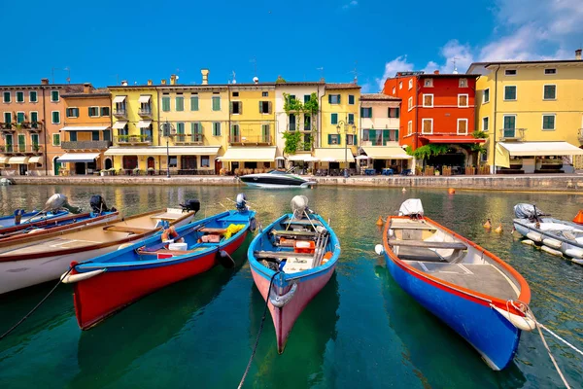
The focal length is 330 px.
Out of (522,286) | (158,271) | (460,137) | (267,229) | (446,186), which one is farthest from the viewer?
(460,137)

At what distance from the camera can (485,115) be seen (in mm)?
36719

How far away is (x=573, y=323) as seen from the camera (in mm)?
6047

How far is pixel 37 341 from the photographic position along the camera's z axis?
5512 millimetres

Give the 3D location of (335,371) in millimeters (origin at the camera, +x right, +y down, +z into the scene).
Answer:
(645, 2586, 4875)

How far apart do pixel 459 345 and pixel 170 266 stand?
5333 millimetres

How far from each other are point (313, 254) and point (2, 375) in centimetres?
547

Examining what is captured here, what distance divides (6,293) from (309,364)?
6.19m

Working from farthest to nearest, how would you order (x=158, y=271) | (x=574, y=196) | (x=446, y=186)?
(x=446, y=186), (x=574, y=196), (x=158, y=271)

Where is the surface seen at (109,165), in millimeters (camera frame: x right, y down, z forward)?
(-22502, -3540, 41281)

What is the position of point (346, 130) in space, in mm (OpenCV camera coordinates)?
(6493, -7528, 39531)

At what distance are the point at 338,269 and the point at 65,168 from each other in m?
43.6

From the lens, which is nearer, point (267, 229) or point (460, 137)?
point (267, 229)

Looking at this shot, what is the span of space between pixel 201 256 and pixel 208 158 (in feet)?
112

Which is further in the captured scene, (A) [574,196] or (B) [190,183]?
(B) [190,183]

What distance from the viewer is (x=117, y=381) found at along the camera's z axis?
464 centimetres

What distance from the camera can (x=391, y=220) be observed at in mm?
10547

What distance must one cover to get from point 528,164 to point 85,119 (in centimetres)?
5027

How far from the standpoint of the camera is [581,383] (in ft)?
14.8

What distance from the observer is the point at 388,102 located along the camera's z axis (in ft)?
133

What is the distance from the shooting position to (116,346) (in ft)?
17.7

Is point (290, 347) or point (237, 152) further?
point (237, 152)

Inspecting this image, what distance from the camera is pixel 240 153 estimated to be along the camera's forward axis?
38.6m
